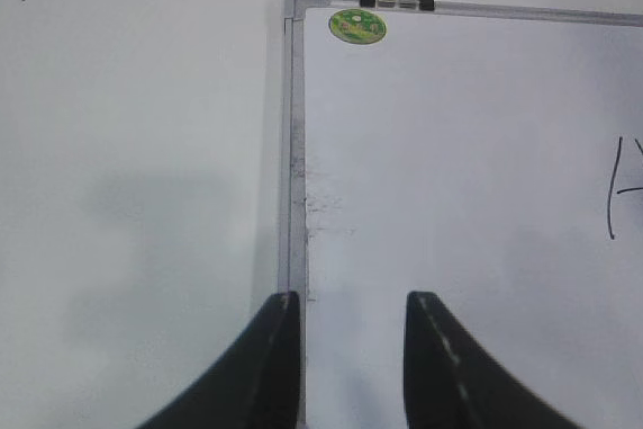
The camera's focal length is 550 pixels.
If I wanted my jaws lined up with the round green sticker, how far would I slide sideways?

Right 0.7 centimeters

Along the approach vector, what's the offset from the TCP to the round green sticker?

41.0 centimeters

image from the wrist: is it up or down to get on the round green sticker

Up

